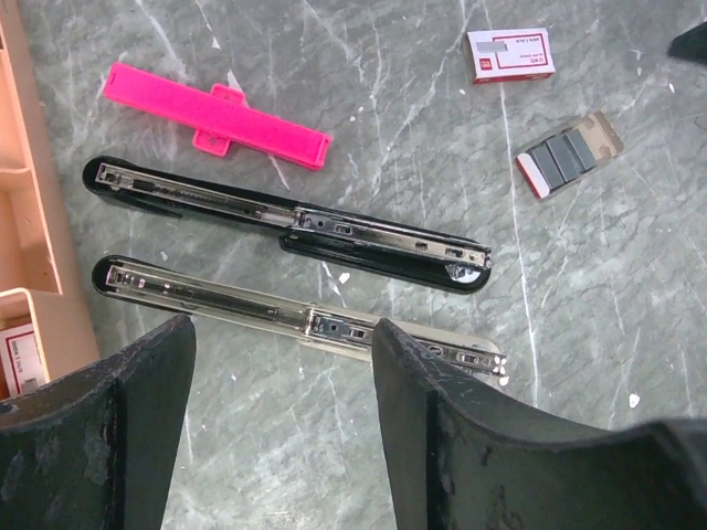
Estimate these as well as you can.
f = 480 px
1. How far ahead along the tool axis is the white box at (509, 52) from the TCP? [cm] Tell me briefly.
Approximately 28.9 cm.
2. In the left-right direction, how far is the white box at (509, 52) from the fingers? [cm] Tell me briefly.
From here, 16.7 cm to the right.
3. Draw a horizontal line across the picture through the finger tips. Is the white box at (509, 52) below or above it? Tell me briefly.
The white box at (509, 52) appears above the finger tips in the picture.
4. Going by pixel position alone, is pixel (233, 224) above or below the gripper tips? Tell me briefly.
Pixel (233, 224) appears above the gripper tips in the shot.
